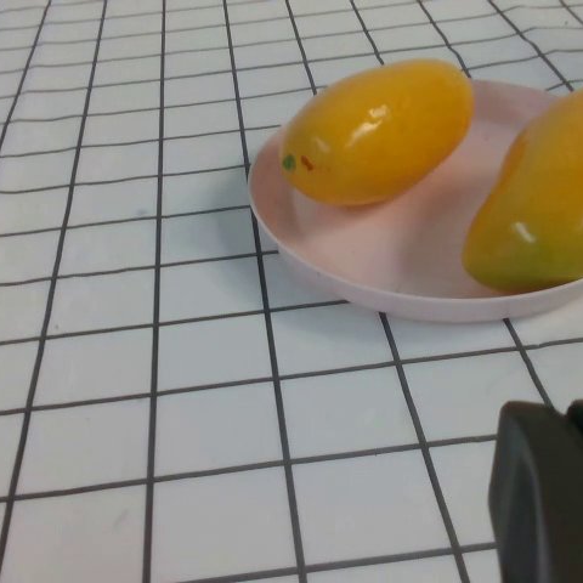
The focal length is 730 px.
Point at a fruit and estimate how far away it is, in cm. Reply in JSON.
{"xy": [369, 136], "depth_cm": 31.5}
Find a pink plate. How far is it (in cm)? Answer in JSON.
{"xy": [386, 258], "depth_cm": 33.3}
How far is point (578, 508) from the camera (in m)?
0.079
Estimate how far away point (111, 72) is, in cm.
51.4
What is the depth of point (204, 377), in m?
0.292
